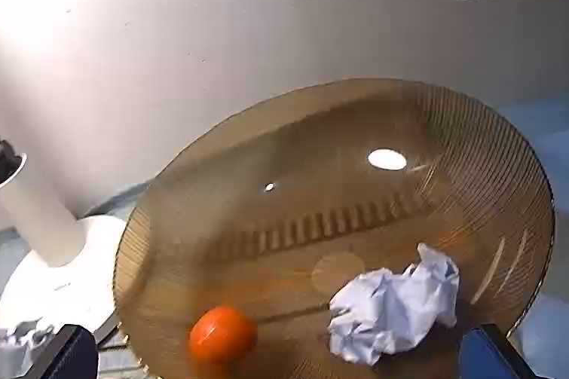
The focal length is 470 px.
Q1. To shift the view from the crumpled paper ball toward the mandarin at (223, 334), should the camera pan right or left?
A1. left

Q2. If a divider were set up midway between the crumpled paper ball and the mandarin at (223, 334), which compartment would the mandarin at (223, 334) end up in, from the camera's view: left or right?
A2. left

